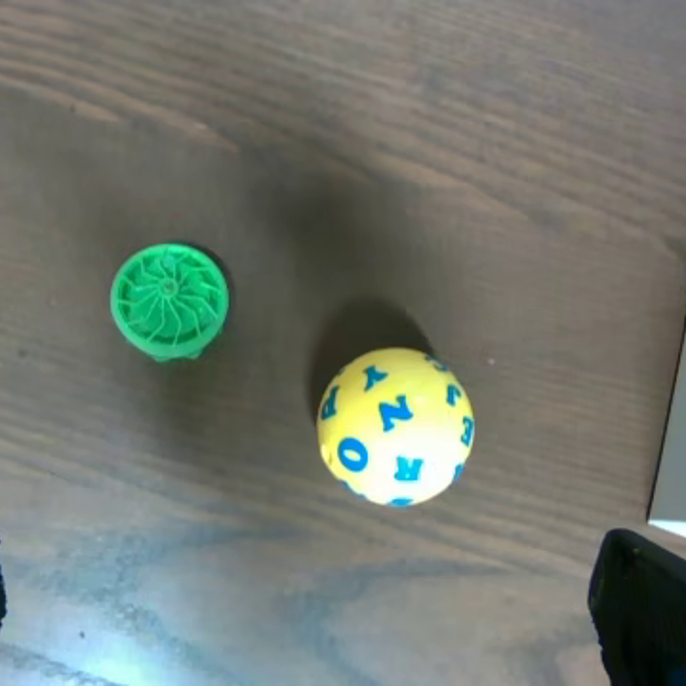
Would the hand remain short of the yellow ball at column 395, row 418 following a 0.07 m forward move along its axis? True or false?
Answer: true
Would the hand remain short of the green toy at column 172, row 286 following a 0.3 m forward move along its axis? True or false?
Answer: false
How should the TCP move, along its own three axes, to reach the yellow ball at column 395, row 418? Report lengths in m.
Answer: right by 0.041 m, then down by 0.058 m, then forward by 0.130 m
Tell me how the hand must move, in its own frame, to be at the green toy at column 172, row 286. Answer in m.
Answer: left by 0.052 m, then down by 0.027 m, then forward by 0.189 m
